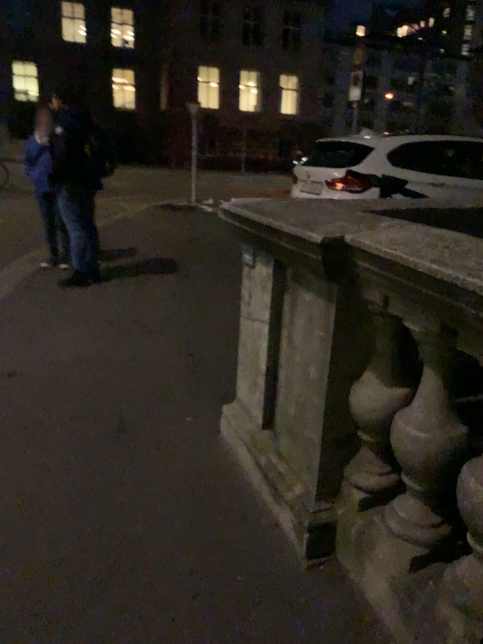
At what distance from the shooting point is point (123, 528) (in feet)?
6.05

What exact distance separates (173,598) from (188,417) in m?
1.06

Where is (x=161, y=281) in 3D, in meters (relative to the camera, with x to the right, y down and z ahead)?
(-0.73, -0.31, 4.97)

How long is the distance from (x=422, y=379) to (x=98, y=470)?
1357 mm

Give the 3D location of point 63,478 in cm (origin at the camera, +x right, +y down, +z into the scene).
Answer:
(-69, 63, 209)

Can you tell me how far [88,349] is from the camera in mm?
3361

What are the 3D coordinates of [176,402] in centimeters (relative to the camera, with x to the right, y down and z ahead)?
(-33, 44, 272)

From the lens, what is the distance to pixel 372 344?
1.59 m

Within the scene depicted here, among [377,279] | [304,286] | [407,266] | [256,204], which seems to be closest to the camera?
[407,266]

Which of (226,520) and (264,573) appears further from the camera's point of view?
(226,520)

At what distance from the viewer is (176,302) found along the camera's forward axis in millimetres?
4410

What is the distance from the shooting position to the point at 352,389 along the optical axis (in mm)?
1595

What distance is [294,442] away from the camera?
1833 millimetres

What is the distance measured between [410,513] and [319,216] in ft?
2.84

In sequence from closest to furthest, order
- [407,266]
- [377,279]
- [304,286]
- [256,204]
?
[407,266], [377,279], [304,286], [256,204]

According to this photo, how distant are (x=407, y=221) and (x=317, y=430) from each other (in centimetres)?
67

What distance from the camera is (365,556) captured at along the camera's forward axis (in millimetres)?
1567

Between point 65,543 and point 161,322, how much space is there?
7.42 ft

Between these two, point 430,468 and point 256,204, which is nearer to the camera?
point 430,468

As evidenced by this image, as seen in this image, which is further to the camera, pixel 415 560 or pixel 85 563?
pixel 85 563

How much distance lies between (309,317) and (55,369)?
1.92 meters

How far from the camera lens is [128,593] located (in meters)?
1.59

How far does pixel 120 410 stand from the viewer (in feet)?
8.59
